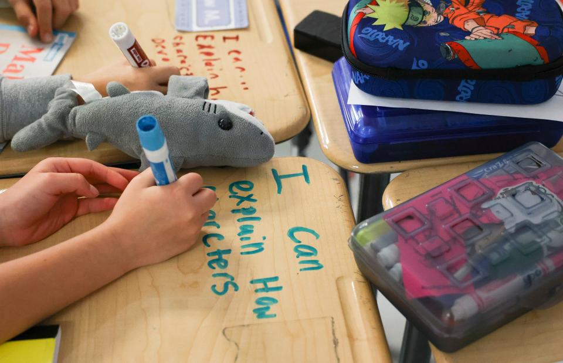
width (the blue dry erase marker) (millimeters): 16
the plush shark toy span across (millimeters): 74
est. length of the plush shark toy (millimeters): 200
